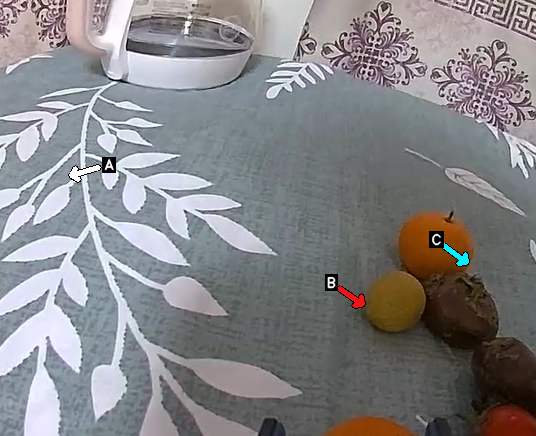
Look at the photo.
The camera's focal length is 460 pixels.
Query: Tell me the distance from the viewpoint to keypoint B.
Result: 8.2 inches
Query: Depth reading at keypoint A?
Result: 9.8 inches
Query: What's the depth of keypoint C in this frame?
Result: 8.9 inches
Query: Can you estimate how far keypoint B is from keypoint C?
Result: 2.6 inches
